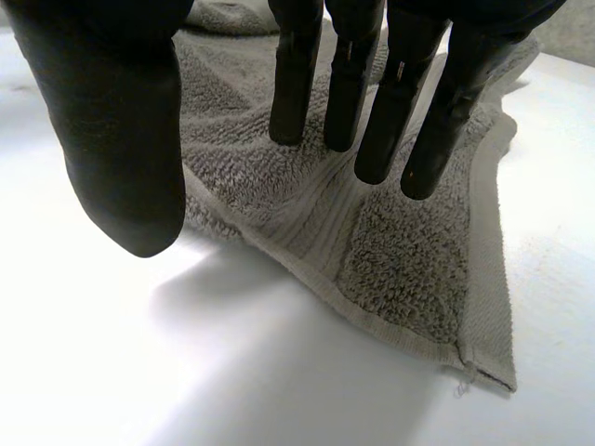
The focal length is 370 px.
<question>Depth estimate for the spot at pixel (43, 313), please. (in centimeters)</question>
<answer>~17.4 centimeters.</answer>
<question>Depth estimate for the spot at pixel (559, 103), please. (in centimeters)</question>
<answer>~39.9 centimeters.</answer>
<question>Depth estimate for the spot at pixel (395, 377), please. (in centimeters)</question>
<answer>~16.9 centimeters.</answer>
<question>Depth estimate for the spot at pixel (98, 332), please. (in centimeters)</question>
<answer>~17.1 centimeters.</answer>
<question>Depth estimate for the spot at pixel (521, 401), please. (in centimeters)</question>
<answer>~16.8 centimeters.</answer>
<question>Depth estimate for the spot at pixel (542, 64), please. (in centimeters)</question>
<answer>~50.6 centimeters.</answer>
